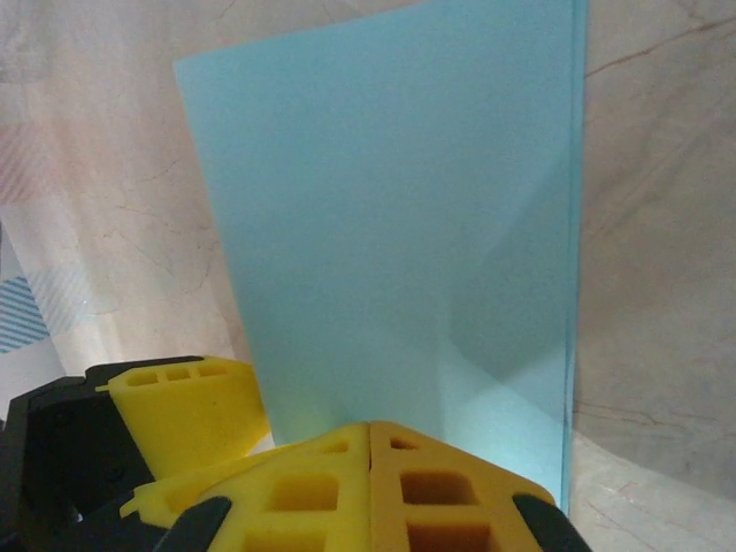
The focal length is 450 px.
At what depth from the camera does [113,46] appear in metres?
0.171

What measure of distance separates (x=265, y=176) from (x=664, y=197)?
0.327ft

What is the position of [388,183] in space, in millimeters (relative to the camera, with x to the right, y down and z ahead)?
(6, -21, 102)

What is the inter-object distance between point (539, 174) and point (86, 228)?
0.282 m

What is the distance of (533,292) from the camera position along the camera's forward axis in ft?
0.283

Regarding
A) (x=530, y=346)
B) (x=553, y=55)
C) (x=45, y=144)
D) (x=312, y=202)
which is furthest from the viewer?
(x=45, y=144)

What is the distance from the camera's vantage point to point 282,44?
10.9 cm

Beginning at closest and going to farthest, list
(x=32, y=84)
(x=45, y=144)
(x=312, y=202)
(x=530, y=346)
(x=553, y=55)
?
(x=553, y=55)
(x=530, y=346)
(x=312, y=202)
(x=32, y=84)
(x=45, y=144)

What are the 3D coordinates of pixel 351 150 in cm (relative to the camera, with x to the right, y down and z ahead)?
(-0.3, -3.0, 10.6)

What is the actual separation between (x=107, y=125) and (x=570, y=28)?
0.656ft

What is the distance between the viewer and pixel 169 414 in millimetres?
150

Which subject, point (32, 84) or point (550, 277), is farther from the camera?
point (32, 84)

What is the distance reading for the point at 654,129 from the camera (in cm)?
6.4

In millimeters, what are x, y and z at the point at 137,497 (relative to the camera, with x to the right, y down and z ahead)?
(-49, 48, 98)

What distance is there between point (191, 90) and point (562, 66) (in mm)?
116

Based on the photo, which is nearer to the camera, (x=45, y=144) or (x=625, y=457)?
(x=625, y=457)

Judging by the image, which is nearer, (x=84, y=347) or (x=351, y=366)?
(x=351, y=366)

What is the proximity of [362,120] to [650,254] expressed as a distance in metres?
0.063

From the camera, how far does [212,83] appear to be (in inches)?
5.27

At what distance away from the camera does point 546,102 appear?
0.239ft

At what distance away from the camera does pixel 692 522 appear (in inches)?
3.14

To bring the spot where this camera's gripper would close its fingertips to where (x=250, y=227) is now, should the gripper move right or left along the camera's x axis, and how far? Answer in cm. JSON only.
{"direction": "left", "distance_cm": 3.8}

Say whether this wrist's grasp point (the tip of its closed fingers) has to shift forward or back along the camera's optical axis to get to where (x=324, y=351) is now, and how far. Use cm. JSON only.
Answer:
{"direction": "forward", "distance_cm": 4.9}

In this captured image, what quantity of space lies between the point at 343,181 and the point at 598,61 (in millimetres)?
60

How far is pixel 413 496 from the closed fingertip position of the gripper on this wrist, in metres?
0.021

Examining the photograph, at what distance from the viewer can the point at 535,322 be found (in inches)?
3.46

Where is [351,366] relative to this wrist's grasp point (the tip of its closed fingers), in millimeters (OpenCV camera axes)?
(-5, -9, 42)
